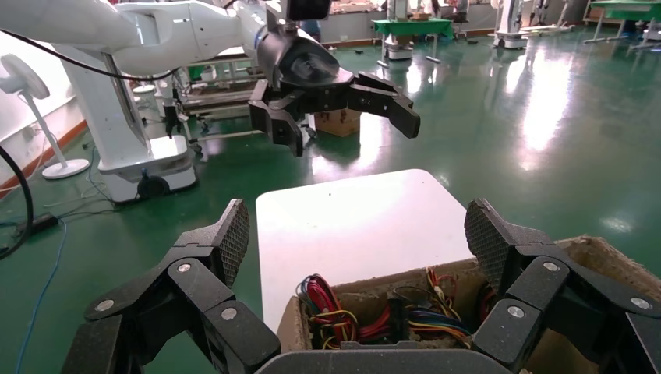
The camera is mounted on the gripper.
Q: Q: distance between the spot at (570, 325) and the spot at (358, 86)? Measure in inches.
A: roughly 13.4 inches
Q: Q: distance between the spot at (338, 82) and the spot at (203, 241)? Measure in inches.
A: roughly 12.1 inches
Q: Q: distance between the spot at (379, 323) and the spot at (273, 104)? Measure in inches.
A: roughly 10.0 inches
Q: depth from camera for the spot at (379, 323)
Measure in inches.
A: roughly 13.9 inches
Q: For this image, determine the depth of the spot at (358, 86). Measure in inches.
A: roughly 15.5 inches
